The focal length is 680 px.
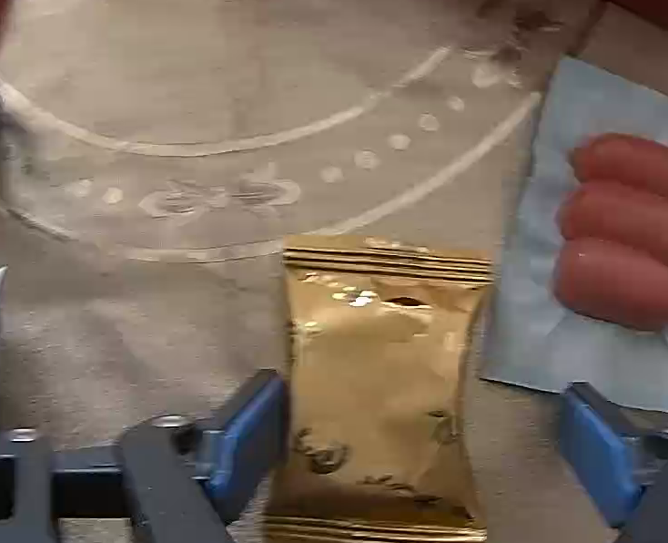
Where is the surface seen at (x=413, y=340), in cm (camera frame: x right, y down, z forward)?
(1.8, 1.5, 15.1)

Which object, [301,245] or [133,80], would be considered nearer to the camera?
[301,245]

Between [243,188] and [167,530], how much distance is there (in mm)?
119

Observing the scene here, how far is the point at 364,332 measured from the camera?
15.3 cm

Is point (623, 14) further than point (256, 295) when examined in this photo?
Yes

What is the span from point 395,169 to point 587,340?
67mm

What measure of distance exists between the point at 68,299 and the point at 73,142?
0.152ft

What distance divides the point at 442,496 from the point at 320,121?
10.3 cm

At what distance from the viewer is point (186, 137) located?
183 millimetres

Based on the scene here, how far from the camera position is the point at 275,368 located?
16.4 cm

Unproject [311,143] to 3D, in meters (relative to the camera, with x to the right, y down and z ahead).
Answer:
(-0.006, -0.034, 0.181)

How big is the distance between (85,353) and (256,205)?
59 millimetres

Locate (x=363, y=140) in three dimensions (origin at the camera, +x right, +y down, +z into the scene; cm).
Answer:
(0.8, -3.5, 18.1)

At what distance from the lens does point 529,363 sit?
6.24 inches

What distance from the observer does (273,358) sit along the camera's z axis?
16.4 cm

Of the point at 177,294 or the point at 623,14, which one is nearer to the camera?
the point at 177,294

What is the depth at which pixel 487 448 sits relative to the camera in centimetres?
15.6

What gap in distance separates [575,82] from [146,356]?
0.445ft

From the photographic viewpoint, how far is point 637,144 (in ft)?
0.541

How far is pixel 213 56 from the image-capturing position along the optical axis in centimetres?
19.1

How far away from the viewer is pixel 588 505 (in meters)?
0.151
